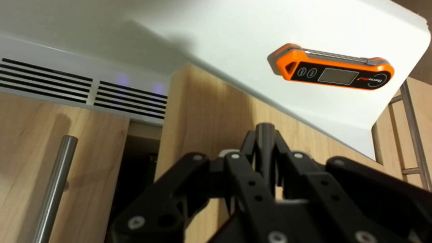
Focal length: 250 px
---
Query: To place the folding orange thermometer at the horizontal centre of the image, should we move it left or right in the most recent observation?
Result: left
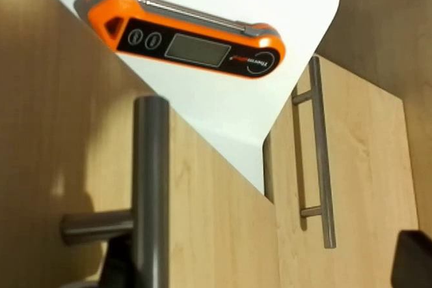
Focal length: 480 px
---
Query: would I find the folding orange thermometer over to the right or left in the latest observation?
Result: left
